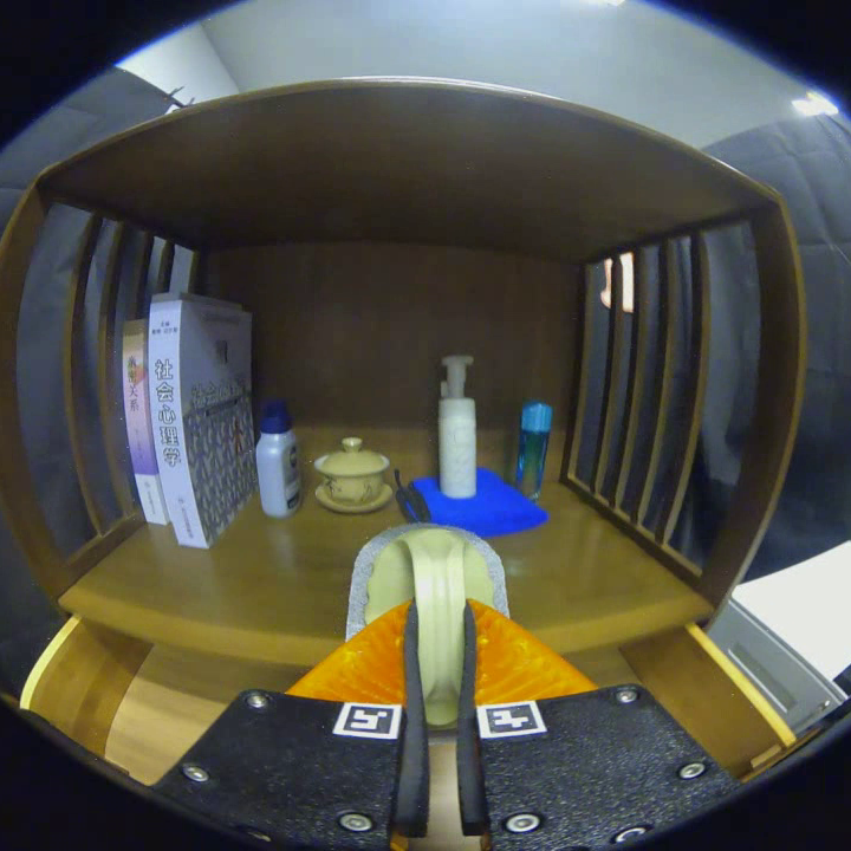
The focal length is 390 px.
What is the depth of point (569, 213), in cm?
29.3
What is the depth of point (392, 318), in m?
0.467
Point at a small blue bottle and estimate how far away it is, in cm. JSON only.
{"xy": [534, 447], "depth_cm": 43.3}
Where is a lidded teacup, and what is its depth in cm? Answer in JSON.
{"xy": [352, 475], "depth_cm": 37.9}
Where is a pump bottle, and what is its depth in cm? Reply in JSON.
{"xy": [456, 432], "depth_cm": 42.7}
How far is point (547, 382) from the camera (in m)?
0.514
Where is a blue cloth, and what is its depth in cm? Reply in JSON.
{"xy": [487, 506], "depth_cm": 39.9}
